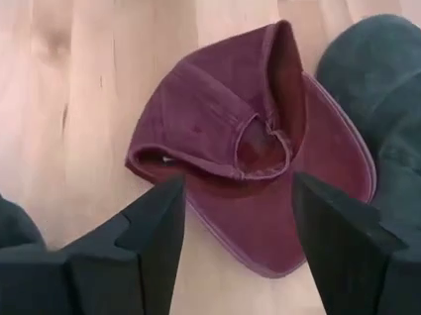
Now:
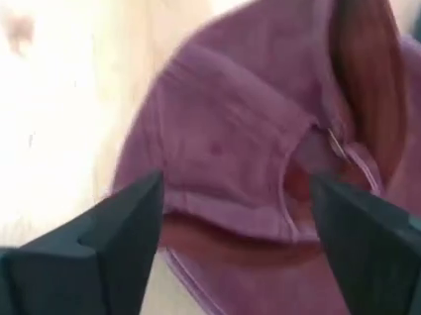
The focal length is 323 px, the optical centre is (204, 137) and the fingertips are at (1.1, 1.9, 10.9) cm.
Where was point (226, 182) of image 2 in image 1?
[202, 148]
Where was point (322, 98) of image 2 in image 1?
[261, 103]
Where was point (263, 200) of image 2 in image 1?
[225, 160]
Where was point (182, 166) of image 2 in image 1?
[175, 137]
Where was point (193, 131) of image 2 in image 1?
[183, 116]
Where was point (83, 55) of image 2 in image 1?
[107, 62]
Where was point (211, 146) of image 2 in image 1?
[194, 126]
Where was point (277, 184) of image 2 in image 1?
[234, 151]
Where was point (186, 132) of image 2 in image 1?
[178, 117]
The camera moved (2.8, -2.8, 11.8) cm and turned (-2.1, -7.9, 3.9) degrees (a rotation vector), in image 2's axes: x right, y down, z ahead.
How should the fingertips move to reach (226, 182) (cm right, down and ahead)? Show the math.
In image 1: (202, 148)
Lens distortion: small
With the camera's turn undone = (202, 148) rotated by (2.1, 7.9, -3.9) degrees = (247, 135)
Parallax in y = 135 − 182 = -47 px
Pixels from centre = 135 − 137 = -2 px
Depth = (focal length × move down − pixels from centre × move ahead) ÷ parallax = (323 × (-2.8) − (-2) × 11.8) ÷ (-47) = (-904.4 − (-23.6)) ÷ (-47) = -880.8 ÷ (-47) = 18.7 cm
Right of the camera = (x − centre x) × depth ÷ focal length = (226 − 204) × 18.7 ÷ 323 = 1.3 cm
Down from the camera = (y − centre y) × depth ÷ focal length = (182 − 137) × 18.7 ÷ 323 = 2.6 cm
Offset = (right, down, depth) − fingertips = (1.3, 2.6, 18.7) − (1.1, 1.9, 10.9) = (0.2, 0.7, 7.8) cm
If I closed now, would that point be between the fingertips? no
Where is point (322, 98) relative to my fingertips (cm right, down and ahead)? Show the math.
In image 1: (261, 103)
Lens distortion: small
With the camera's turn undone = (261, 103) rotated by (2.1, 7.9, -3.9) degrees = (306, 84)
Parallax in x = 306 − 322 = -16 px
Pixels from centre = 306 − 204 = 102 px
Depth = (focal length × move right − pixels from centre × move ahead) ÷ parallax = (323 × 2.8 − 102 × 11.8) ÷ (-16) = (904.4 − 1203.6) ÷ (-16) = -299.2 ÷ (-16) = 18.7 cm
Right of the camera = (x − centre x) × depth ÷ focal length = (322 − 204) × 18.7 ÷ 323 = 6.8 cm
Down from the camera = (y − centre y) × depth ÷ focal length = (98 − 137) × 18.7 ÷ 323 = -2.3 cm
Offset = (right, down, depth) − fingertips = (6.8, -2.3, 18.7) − (1.1, 1.9, 10.9) = (5.7, -4.2, 7.8) cm
If I closed now, would that point be between the fingertips? no
